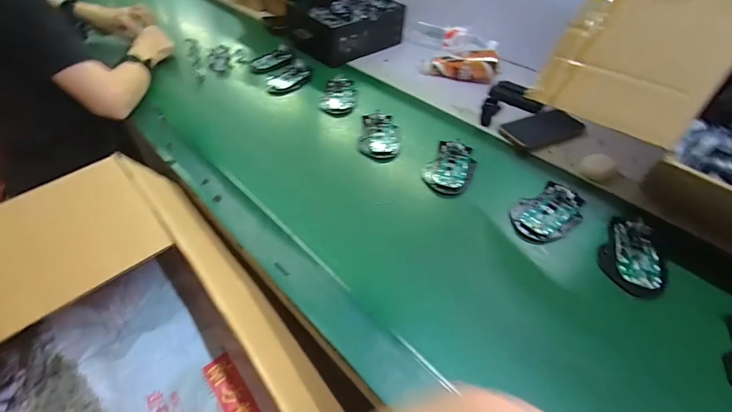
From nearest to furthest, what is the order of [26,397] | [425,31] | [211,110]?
[26,397], [211,110], [425,31]

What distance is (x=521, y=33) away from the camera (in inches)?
31.14

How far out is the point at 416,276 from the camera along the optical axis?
0.53 meters

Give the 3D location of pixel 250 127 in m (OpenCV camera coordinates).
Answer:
(-0.212, -0.144, 0.635)

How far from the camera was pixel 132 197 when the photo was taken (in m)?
0.44

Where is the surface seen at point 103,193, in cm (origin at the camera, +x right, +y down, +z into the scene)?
(-33.1, -1.6, 43.7)

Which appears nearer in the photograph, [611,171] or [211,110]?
[611,171]

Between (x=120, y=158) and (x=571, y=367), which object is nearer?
(x=571, y=367)

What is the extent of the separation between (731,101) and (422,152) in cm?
37.9

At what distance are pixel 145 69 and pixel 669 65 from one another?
85.2 cm

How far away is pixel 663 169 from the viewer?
0.42 meters

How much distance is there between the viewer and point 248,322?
0.37m

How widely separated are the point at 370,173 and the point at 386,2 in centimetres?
53.1

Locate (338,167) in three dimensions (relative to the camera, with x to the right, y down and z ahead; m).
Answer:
(-0.045, -0.065, 0.579)

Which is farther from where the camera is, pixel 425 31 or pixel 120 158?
pixel 425 31

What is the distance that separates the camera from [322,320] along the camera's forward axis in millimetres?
377

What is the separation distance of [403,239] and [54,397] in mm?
456

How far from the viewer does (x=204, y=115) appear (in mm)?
650

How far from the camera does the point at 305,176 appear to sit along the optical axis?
0.57 m

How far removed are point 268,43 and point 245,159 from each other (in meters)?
0.48

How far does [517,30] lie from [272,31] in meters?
0.60

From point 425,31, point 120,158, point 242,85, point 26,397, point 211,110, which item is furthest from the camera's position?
point 425,31

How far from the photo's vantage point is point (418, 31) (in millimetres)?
962
